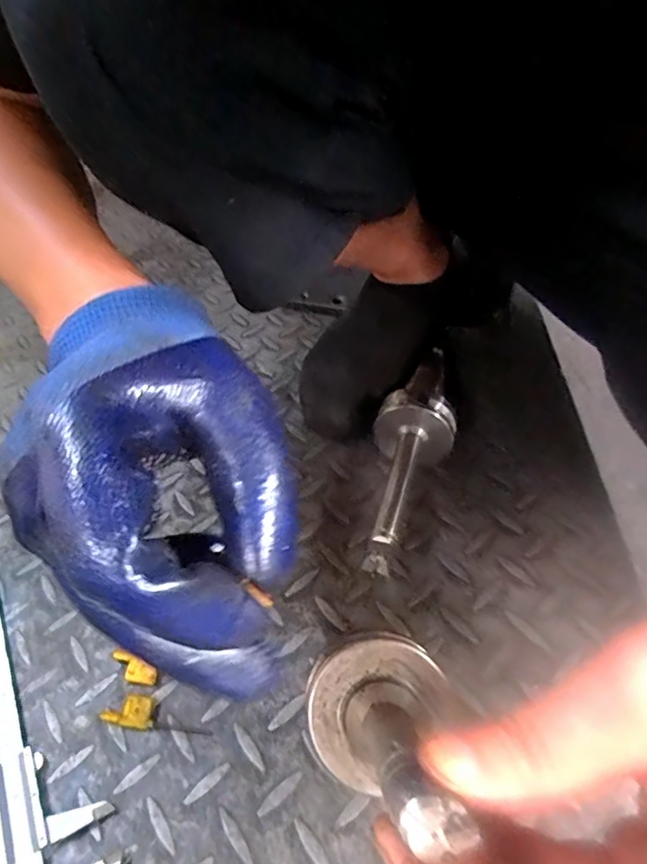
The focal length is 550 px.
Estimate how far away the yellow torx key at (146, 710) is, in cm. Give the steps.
Edge pixels: (107, 724), (207, 730)
Physical span: about 6.1 cm
Apparent span = sqrt((207 - 107)^2 + (730 - 724)^2) = 100 px
Depth = focal length * physical span / apparent span = 550 * 6.1 / 100 = 33.5 cm
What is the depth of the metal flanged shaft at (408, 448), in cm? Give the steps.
Edge pixels: (438, 349), (376, 576)
Physical span: about 18.7 cm
Apparent span = sqrt((438 - 376)^2 + (576 - 349)^2) = 235 px
Depth = focal length * physical span / apparent span = 550 * 18.7 / 235 = 43.8 cm
